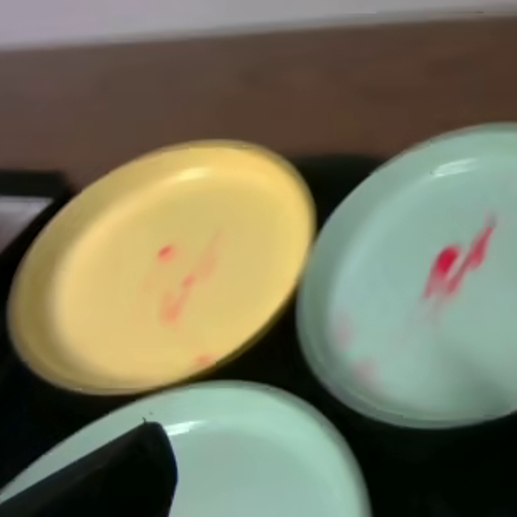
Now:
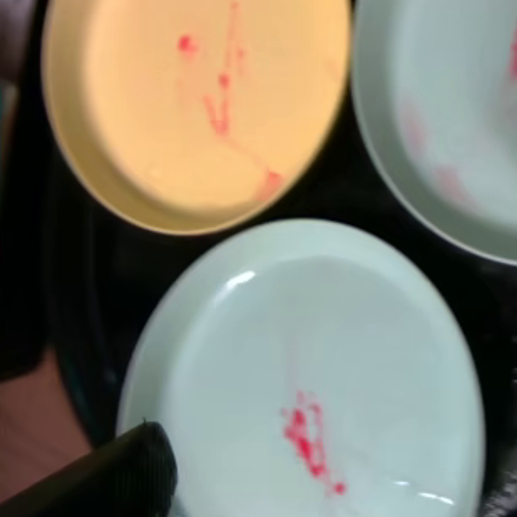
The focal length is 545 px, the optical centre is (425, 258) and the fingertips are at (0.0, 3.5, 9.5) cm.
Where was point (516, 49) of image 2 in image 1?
[428, 282]
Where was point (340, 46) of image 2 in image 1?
[295, 267]
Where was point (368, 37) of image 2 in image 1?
[322, 261]
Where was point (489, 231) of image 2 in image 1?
[392, 408]
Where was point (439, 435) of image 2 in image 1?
out of view
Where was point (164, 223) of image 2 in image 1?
[84, 381]
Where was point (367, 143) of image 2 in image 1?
[299, 334]
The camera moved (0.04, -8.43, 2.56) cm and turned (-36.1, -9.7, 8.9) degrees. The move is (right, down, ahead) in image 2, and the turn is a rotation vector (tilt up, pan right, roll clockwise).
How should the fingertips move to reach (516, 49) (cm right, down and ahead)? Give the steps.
Same point in image 1: (428, 282)
Lens distortion: small
Without the rotation = (428, 282) rotated by (36.1, 9.7, -8.9) degrees = (507, -116)
Shift in y = -116 - 49 = -165 px
Pixels from centre = -116 - 258 = -374 px
Depth = (focal length * move down - pixels from centre * move ahead) / shift = (545 * (-8.43) - (-374) * 2.56) / (-165) = (-4594.35 - (-957.44)) / (-165) = -3636.91 / (-165) = 22.0 cm
Right of the camera = (x - centre x) * depth / focal length = (516 - 425) * 22.0 / 545 = 3.7 cm
Down from the camera = (y - centre y) * depth / focal length = (49 - 258) * 22.0 / 545 = -8.4 cm
From the fingertips = (right, down, depth) - fingertips = (3.7, -8.4, 22.0) - (0.0, 3.5, 9.5) = (3.7, -11.9, 12.5) cm
Between the fingers? no
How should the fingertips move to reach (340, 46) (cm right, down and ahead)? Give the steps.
Same point in image 1: (295, 267)
Lens distortion: small
Without the rotation = (295, 267) rotated by (36.1, 9.7, -8.9) degrees = (349, -101)
Shift in y = -101 - 46 = -147 px
Pixels from centre = -101 - 258 = -359 px
Depth = (focal length * move down - pixels from centre * move ahead) / shift = (545 * (-8.43) - (-359) * 2.56) / (-147) = (-4594.35 - (-919.04)) / (-147) = -3675.31 / (-147) = 25.0 cm
Right of the camera = (x - centre x) * depth / focal length = (340 - 425) * 25.0 / 545 = -3.9 cm
Down from the camera = (y - centre y) * depth / focal length = (46 - 258) * 25.0 / 545 = -9.7 cm
From the fingertips = (right, down, depth) - fingertips = (-3.9, -9.7, 25.0) - (0.0, 3.5, 9.5) = (-3.9, -13.2, 15.5) cm
Between the fingers? no
